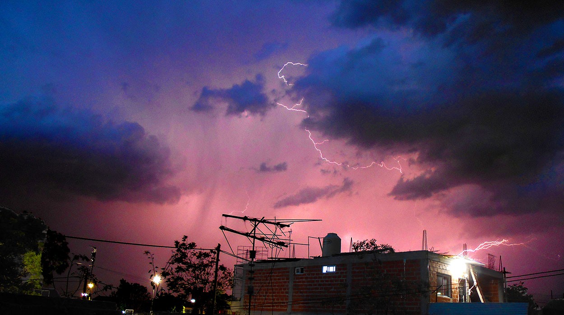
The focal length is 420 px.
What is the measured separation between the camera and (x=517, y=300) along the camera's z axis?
190ft

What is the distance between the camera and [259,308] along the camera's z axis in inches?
1252

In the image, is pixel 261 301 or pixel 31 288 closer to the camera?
pixel 31 288

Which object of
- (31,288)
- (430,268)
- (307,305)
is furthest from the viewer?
(307,305)

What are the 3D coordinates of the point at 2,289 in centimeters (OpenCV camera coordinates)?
(-285, 134, 426)

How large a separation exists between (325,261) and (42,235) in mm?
25769

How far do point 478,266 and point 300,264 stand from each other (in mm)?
11823

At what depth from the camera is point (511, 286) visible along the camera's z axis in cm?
6525

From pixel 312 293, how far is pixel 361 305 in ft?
14.5

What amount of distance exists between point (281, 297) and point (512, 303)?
1607 centimetres

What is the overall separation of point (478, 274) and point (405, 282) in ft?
22.4

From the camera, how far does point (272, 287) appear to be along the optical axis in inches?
1249

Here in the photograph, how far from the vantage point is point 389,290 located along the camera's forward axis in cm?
2425

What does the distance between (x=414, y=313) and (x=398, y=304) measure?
3.20 feet

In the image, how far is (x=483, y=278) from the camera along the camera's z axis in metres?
28.7

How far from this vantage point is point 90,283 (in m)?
37.2

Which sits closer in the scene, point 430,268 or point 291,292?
point 430,268

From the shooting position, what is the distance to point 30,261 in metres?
4.36

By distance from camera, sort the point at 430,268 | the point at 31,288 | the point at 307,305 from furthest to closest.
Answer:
the point at 307,305
the point at 430,268
the point at 31,288

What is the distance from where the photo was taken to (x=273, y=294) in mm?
31500

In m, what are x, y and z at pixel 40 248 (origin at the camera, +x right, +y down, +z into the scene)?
(-2.60, 0.98, 4.48)

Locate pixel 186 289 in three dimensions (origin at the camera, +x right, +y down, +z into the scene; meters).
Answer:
(-9.12, 12.53, 39.69)

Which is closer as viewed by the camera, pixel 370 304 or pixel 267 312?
pixel 370 304
